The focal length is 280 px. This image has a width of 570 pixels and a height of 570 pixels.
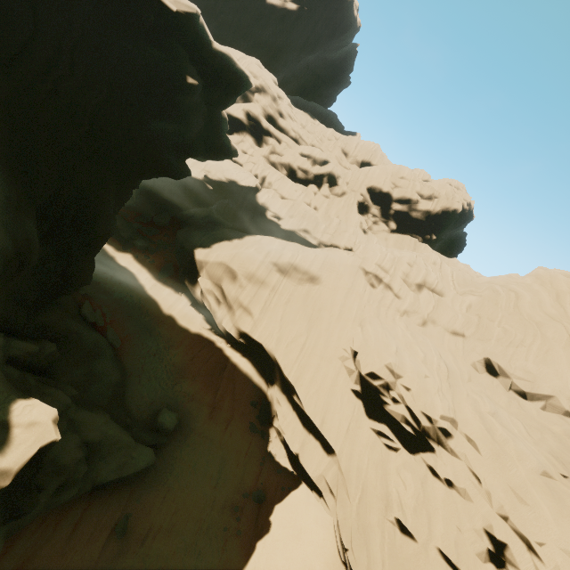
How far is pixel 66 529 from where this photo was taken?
11.6m

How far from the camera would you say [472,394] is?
18594 mm

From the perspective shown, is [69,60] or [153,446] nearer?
[69,60]

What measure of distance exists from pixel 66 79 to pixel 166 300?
1826 cm

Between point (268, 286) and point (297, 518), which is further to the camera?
point (268, 286)

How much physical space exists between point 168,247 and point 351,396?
24409mm

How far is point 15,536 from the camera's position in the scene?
1044 centimetres

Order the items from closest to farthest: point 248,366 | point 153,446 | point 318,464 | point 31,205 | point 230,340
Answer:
point 31,205
point 153,446
point 318,464
point 248,366
point 230,340

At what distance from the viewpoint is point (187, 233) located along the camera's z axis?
99.1 feet

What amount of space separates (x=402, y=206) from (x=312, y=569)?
36377 mm

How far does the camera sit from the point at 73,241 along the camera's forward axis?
43.0 feet

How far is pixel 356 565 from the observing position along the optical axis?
13508 millimetres

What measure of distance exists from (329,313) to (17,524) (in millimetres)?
19270

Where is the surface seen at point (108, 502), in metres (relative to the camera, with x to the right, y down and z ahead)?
(-8.11, 9.99, 13.08)

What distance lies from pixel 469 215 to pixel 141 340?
48.8m

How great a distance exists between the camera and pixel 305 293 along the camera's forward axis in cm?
2459

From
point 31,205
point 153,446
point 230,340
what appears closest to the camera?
point 31,205

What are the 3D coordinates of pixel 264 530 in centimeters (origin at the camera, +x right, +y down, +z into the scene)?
(-112, 1377, 1600)

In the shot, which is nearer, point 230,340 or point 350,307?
point 350,307

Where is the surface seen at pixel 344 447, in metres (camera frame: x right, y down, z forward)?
(3.69, 10.13, 17.77)

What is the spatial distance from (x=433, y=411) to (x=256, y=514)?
12.0m

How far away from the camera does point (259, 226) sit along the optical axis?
3434cm

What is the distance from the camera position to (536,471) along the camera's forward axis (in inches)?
555
